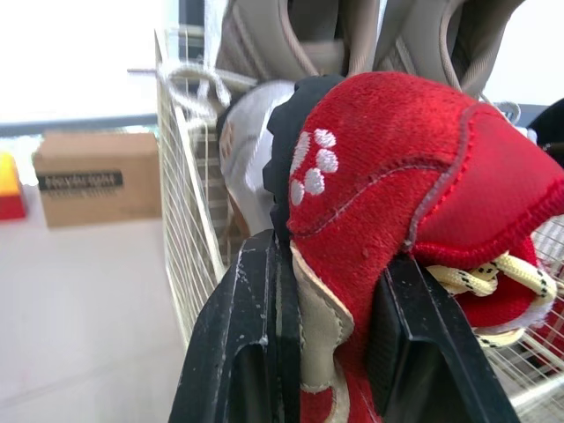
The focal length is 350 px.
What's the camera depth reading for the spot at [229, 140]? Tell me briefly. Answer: 144 millimetres.
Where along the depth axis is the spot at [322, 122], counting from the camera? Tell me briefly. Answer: Looks like 72 millimetres.
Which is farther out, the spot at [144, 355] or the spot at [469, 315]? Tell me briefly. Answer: It's the spot at [144, 355].
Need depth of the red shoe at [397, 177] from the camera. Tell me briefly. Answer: Approximately 61 millimetres.
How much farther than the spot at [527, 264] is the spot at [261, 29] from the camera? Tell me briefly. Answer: The spot at [261, 29] is farther by 95 millimetres.
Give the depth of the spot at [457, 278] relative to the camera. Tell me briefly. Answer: 68 millimetres.
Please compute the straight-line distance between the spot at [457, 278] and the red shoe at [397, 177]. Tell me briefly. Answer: It comes to 24 millimetres.
